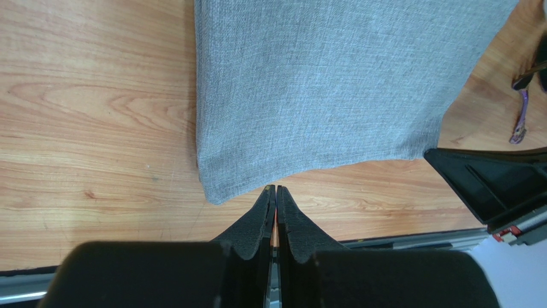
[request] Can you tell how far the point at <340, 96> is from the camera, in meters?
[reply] 0.222 m or so.
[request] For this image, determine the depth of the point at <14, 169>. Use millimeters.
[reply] Depth: 167 mm.
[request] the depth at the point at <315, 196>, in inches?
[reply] About 12.3 in.
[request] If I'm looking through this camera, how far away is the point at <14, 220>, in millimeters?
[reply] 190 mm from the camera.
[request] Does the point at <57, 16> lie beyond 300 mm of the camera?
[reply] no
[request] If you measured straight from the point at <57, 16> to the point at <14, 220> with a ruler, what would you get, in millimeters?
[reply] It's about 149 mm.
